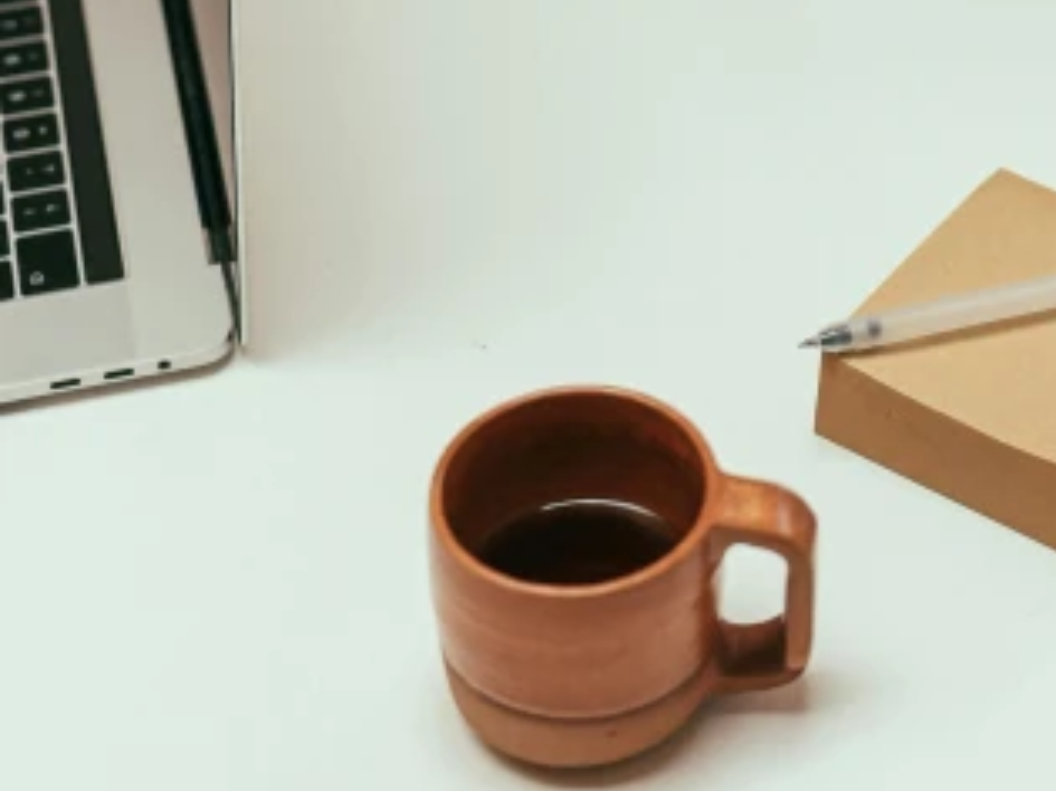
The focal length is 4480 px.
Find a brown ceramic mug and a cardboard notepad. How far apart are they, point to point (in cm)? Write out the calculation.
Brown ceramic mug: pixel (601, 578), depth ≈ 121.7 cm
Cardboard notepad: pixel (1054, 377), depth ≈ 126.2 cm
Offset across the image ≈ 13.5 cm
Depth offset = 126.2 - 121.7 = 4.5 cm
Distance = √(offset across the image² + depth offset²) = √(13.5² + 4.5²) = 14.2 cm
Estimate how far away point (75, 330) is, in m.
1.303
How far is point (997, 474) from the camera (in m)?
1.249
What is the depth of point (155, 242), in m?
1.333
